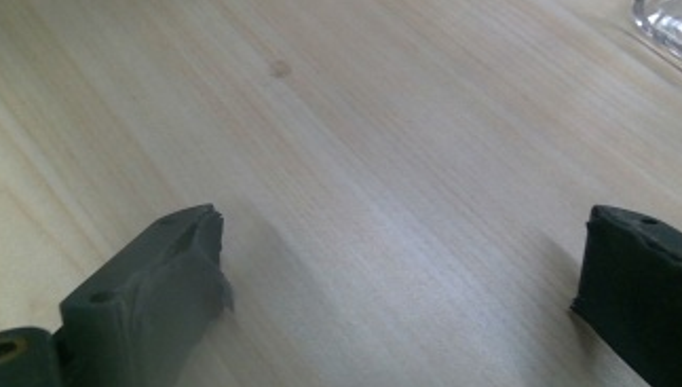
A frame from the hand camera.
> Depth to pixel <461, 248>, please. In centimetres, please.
10.6 centimetres
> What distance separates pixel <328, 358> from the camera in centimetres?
9.7 centimetres
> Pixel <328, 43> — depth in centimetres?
13.6 centimetres
